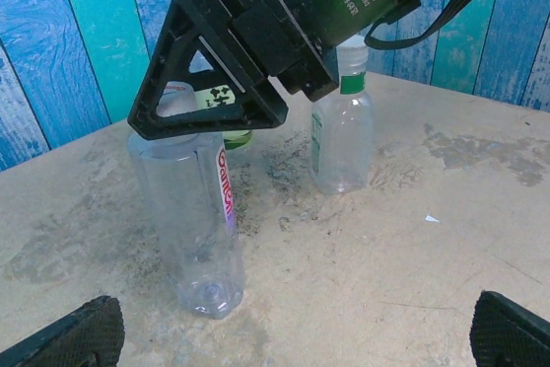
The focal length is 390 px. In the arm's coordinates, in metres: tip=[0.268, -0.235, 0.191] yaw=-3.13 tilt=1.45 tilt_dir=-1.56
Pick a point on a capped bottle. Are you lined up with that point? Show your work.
Capped bottle: pixel (198, 230)
Going straight down, the gripper lands: below the image
Offset right in the image ≈ -0.066 m
Offset up in the image ≈ 0.131 m
Image right, in the arm's axes = (cos(yaw), sin(yaw)) = (cos(-3.13), sin(-3.13)) = (-1.000, -0.012)
Image up, in the arm's axes = (-sin(yaw), cos(yaw)) = (0.012, -1.000)
Move = offset right × image right + offset up × image up = -0.066 × (-1.000, -0.012) + 0.131 × (0.012, -1.000) = (0.068, -0.130) m
Target = tip + move = (0.268, -0.235) + (0.068, -0.130) = (0.336, -0.365) m
Length of the move = √(0.068² + (-0.130)²) = 0.147 m
Lined up (within 0.02 m)? 0.147 ≥ 0.02, so no
